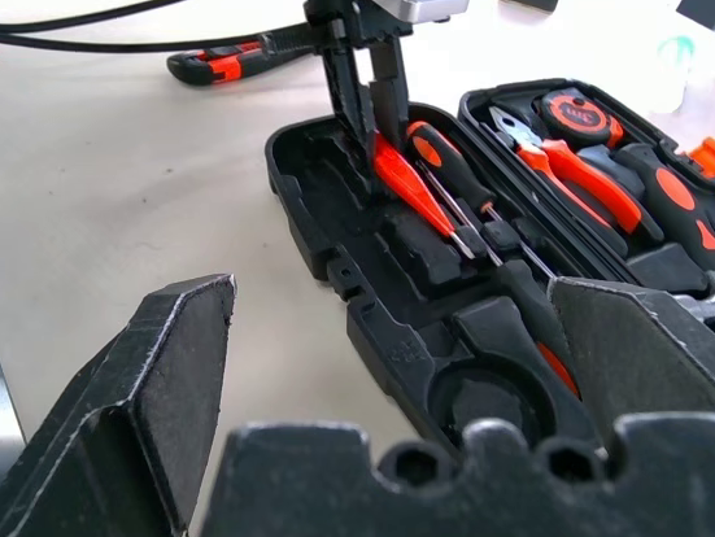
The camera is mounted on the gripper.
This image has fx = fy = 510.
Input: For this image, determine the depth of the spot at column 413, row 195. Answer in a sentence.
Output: It's roughly 29.8 centimeters from the lens.
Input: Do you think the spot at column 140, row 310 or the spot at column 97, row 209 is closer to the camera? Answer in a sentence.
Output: The spot at column 140, row 310 is closer.
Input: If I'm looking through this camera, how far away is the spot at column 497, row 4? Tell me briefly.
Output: Roughly 55.7 centimeters.
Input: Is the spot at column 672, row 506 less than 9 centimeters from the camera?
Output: Yep
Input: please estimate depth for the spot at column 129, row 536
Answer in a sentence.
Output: That's 6.1 centimeters.
